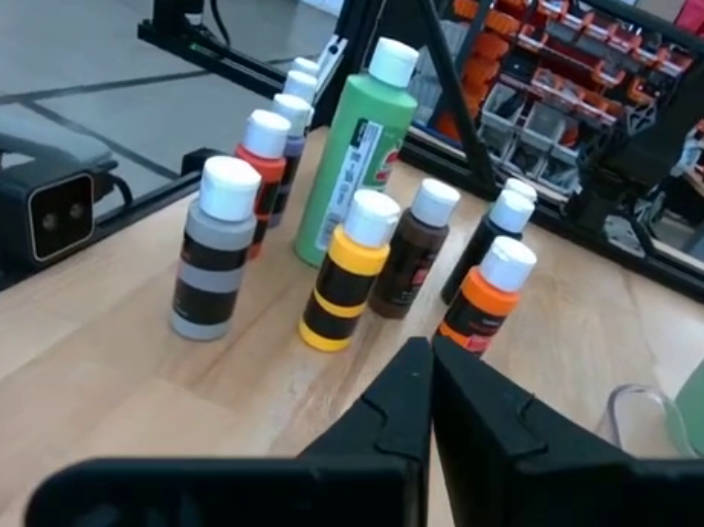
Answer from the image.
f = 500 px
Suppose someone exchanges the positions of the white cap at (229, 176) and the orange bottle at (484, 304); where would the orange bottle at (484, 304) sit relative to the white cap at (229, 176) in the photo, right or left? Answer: Left
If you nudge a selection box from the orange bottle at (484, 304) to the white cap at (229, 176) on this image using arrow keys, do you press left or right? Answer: Left
